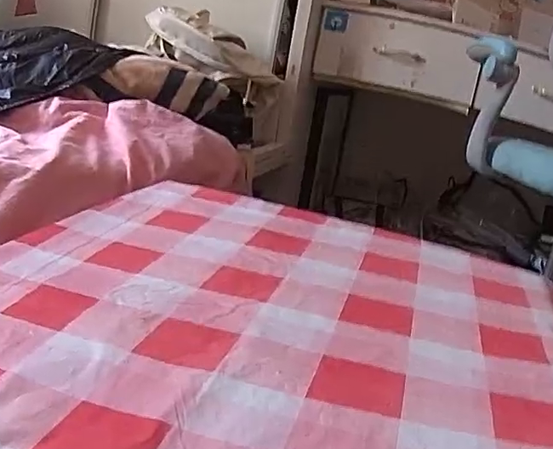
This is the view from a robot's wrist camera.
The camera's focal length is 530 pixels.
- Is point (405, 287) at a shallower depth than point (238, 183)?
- yes
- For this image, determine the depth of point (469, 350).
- 0.359 m
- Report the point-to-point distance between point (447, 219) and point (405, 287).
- 1.193 m
